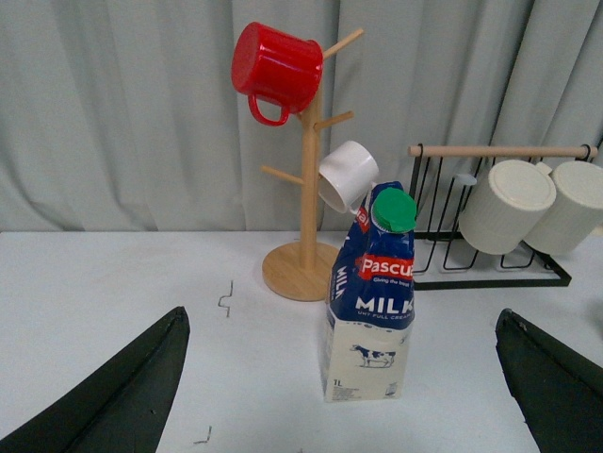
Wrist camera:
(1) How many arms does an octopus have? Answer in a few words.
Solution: Eight arms
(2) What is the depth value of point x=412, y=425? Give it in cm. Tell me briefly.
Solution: By my estimate, point x=412, y=425 is 34.1 cm from the camera.
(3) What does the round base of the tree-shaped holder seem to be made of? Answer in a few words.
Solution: Light-coloured wood
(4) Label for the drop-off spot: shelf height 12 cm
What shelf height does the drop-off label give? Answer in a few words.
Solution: 12 cm
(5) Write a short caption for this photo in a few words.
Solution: Kitchen items on a white table
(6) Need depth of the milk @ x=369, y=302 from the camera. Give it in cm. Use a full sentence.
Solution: By my estimate, the milk @ x=369, y=302 is 28.1 cm from the camera.
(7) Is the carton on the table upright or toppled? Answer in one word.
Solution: Upright
